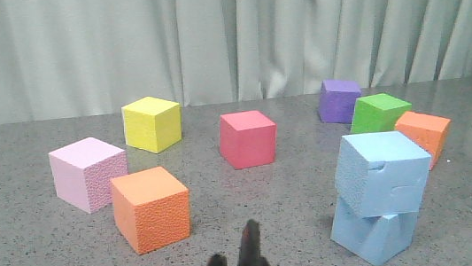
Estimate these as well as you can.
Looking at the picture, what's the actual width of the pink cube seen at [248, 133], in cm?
8.1 centimeters
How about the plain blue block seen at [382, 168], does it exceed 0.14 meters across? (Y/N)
N
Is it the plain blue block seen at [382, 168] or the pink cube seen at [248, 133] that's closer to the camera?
The plain blue block
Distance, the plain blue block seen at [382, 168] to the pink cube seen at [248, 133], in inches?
9.3 inches
